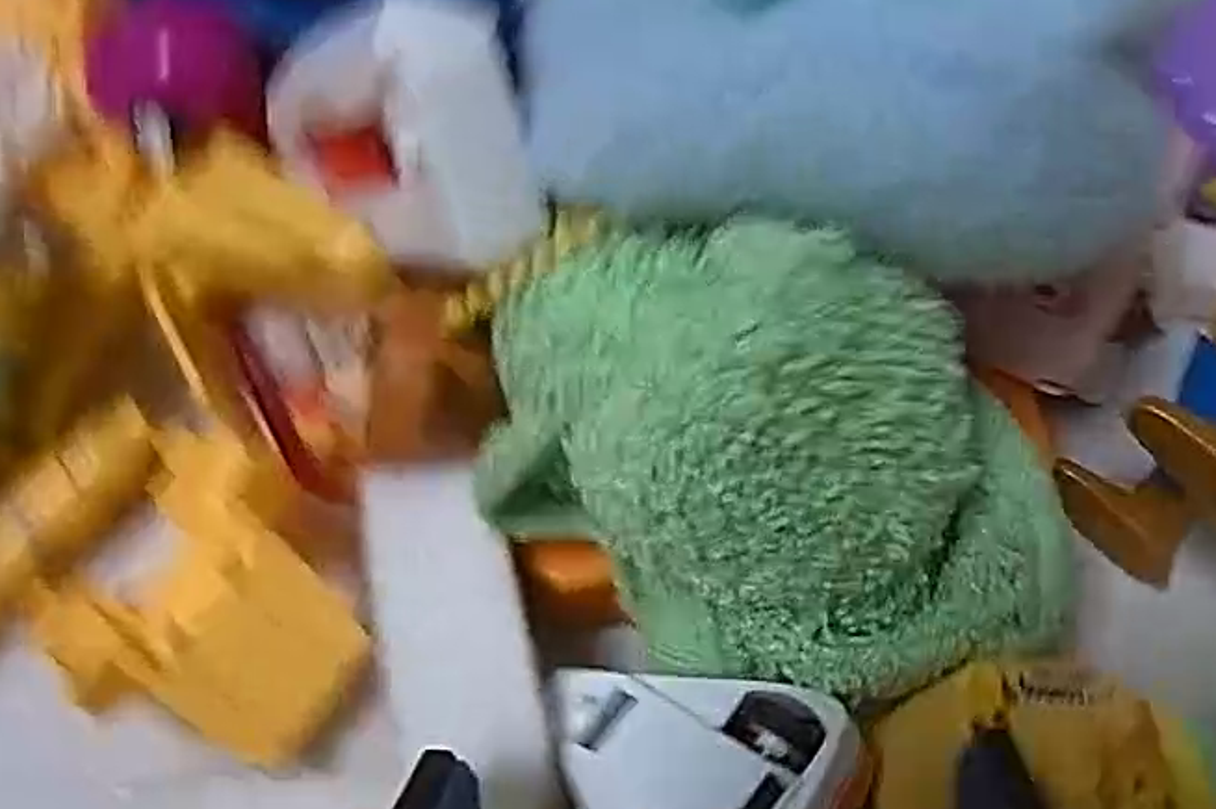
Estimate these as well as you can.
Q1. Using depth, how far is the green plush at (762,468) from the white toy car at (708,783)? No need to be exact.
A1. Around 37 millimetres.

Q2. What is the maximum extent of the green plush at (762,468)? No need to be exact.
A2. Around 75 millimetres.

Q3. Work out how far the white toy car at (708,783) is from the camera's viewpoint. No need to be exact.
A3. Around 127 millimetres.

